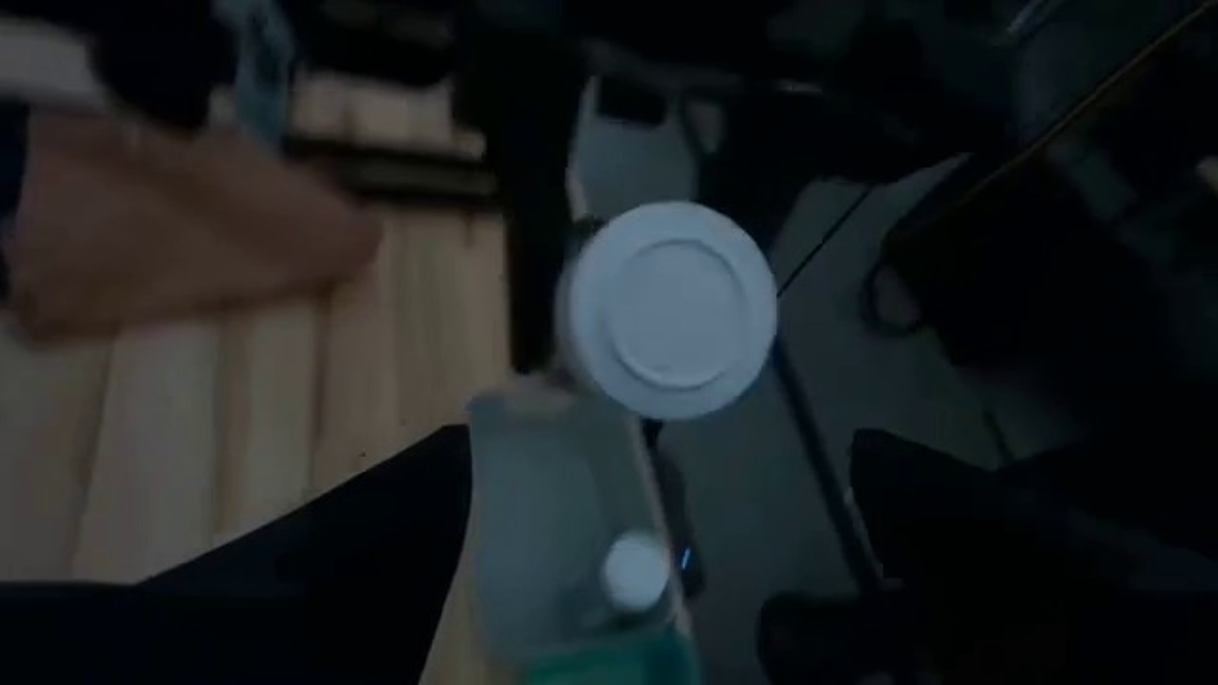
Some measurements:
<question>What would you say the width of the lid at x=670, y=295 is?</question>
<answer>That'd be about 4.7 centimetres.</answer>
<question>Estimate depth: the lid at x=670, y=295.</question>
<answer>Around 13.7 centimetres.</answer>
